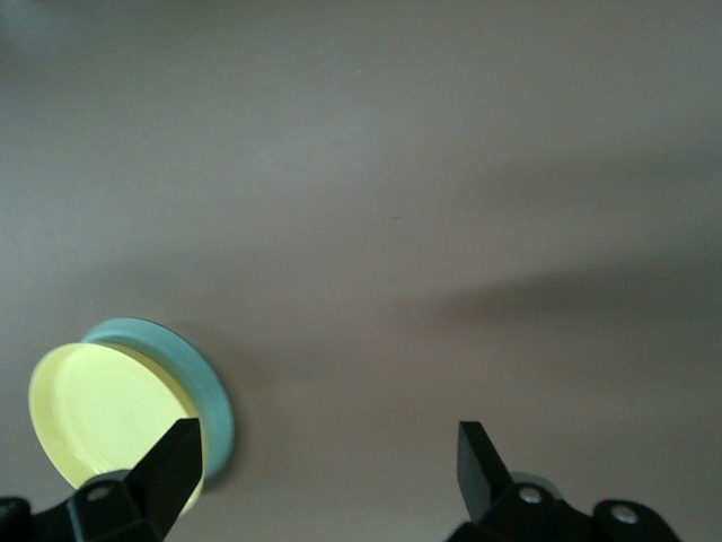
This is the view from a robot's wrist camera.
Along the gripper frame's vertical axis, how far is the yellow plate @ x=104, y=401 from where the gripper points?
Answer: 9.1 centimeters down
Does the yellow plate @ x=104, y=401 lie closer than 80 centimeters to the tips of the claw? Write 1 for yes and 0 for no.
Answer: 1
